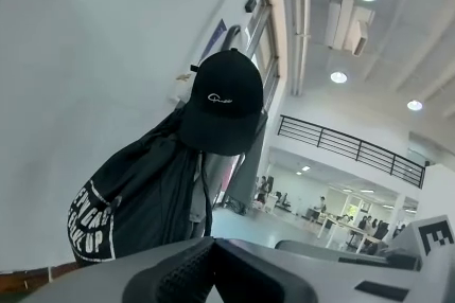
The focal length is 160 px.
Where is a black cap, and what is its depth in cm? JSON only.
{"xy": [223, 111], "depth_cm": 30.8}
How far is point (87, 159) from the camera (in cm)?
67.6
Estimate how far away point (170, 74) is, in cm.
93.9
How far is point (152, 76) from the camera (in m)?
0.834
